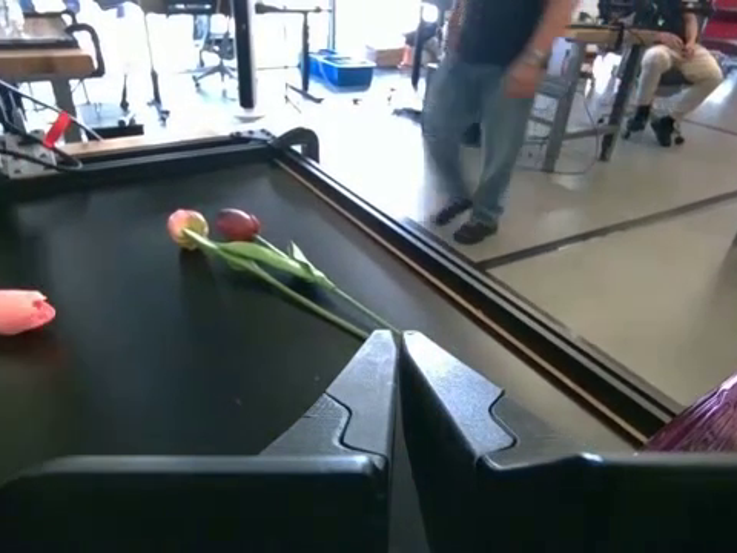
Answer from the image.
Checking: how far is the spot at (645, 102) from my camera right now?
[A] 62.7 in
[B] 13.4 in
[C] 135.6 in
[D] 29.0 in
C
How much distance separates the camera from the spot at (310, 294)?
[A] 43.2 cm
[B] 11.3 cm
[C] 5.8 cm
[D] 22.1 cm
A
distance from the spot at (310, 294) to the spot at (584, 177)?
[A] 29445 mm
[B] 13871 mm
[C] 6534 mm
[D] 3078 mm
D
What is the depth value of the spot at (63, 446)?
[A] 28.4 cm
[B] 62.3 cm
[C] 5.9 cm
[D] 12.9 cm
A
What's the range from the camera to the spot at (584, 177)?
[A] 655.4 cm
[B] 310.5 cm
B
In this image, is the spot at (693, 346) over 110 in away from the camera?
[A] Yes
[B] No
B
